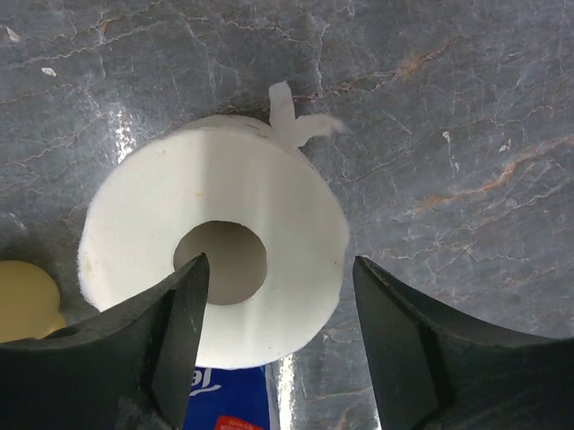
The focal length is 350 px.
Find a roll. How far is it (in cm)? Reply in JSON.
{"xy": [226, 188], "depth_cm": 13.5}
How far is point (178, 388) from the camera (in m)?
0.107
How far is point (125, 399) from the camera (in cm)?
7.1
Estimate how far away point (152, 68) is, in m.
0.220
